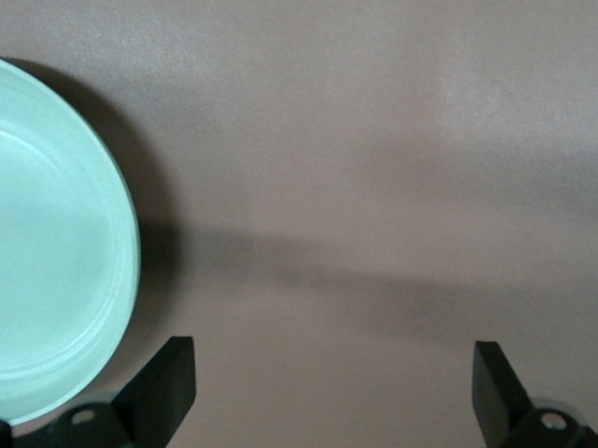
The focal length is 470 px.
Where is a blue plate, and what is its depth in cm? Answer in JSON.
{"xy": [52, 216], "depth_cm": 25.2}
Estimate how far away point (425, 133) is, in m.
0.253
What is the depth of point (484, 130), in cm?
25.4
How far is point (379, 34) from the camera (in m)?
0.246
